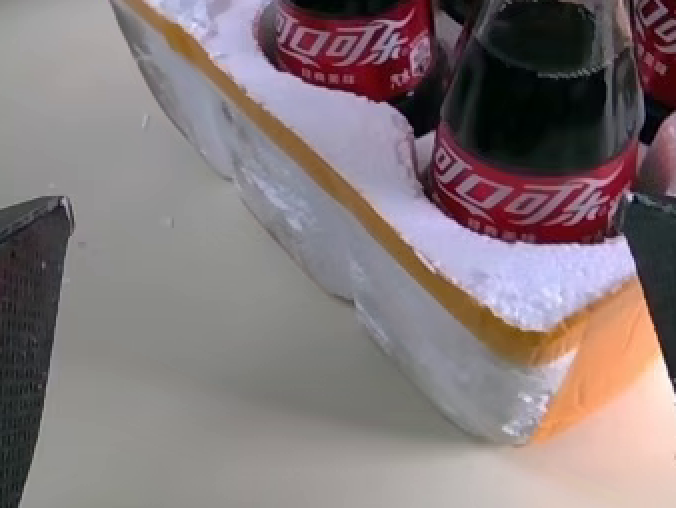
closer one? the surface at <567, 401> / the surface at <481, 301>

The surface at <481, 301>

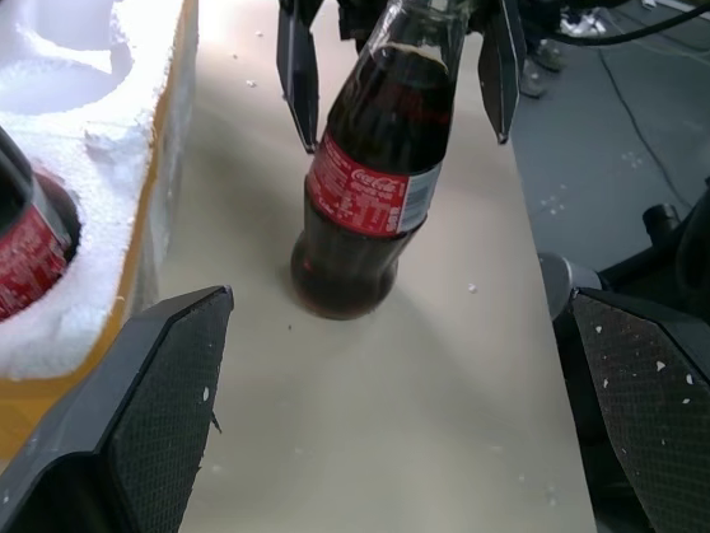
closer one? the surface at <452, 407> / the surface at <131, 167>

The surface at <131, 167>

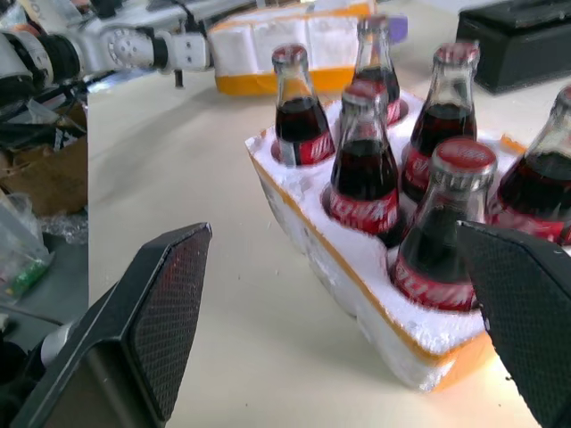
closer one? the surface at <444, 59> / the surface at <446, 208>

The surface at <446, 208>

